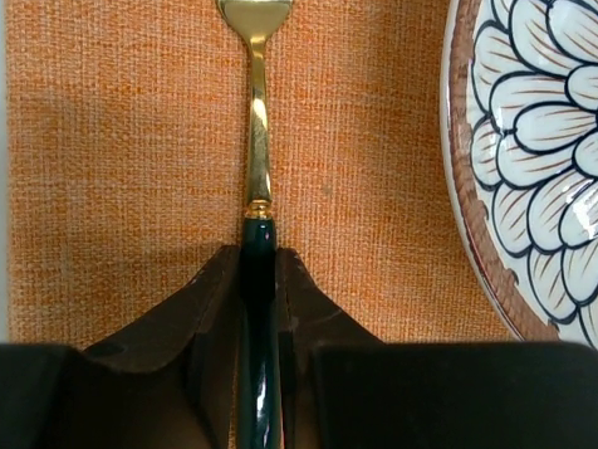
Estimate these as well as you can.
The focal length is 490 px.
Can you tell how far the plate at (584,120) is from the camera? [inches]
6.1 inches
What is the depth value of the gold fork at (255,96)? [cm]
13.7 centimeters
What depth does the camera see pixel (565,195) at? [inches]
6.2 inches
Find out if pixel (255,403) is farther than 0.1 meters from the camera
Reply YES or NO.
YES
